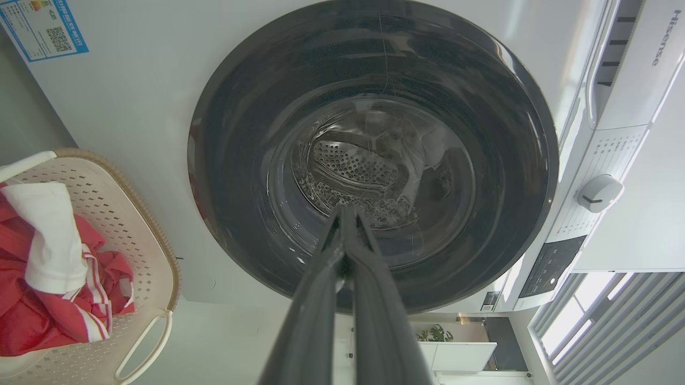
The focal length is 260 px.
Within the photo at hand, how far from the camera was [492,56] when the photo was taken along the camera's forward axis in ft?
0.819

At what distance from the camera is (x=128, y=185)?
346mm

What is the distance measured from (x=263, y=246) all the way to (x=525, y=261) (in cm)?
46.0

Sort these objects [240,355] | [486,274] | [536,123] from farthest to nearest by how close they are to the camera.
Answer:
[240,355], [486,274], [536,123]

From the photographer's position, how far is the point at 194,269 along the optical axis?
536 millimetres

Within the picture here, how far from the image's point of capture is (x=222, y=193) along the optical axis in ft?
1.230

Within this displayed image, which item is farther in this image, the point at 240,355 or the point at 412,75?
the point at 240,355

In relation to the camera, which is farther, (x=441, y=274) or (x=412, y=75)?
(x=441, y=274)

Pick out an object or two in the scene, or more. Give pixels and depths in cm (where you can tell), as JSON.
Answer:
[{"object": "perforated steel drum", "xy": [353, 165], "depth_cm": 40.5}, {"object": "pale round knob", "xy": [599, 193], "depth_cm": 35.2}, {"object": "drawer", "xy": [641, 64]}]

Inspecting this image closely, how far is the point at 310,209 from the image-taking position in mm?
453

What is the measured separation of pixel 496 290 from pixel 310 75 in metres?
0.492

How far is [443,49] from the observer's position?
255 millimetres

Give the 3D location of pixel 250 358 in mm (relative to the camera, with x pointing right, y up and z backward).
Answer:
(-402, -660, -1101)

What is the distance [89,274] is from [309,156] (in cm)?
36.5

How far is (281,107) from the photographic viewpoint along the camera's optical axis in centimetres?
32.4

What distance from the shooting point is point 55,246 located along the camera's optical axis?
28.6 cm

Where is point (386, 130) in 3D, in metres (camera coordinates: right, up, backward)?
(0.058, 0.101, -0.353)

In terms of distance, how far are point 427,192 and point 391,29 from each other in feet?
0.739
